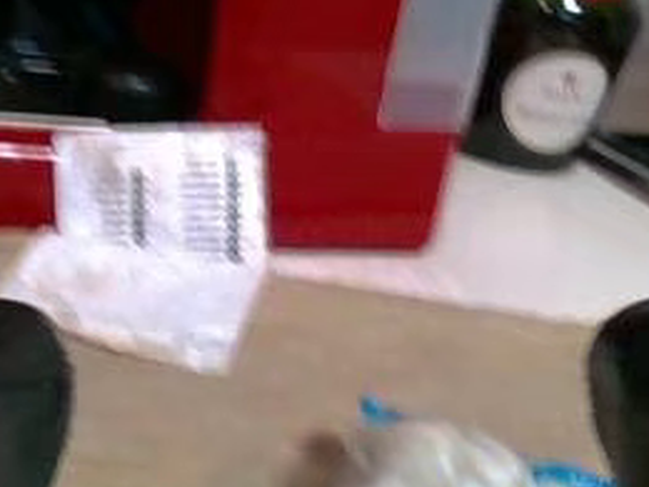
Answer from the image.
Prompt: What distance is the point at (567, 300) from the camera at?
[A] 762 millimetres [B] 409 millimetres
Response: [B] 409 millimetres

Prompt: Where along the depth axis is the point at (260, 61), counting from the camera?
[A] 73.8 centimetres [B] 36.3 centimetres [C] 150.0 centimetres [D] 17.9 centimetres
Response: [B] 36.3 centimetres

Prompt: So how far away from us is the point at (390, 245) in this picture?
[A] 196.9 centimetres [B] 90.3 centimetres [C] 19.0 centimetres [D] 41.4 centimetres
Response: [D] 41.4 centimetres

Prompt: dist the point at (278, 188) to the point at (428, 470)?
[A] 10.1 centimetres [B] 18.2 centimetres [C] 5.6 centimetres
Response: [B] 18.2 centimetres

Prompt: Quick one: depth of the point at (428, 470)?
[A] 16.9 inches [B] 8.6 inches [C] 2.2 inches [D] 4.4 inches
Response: [B] 8.6 inches

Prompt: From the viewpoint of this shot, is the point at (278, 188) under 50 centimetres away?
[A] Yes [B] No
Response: [A] Yes

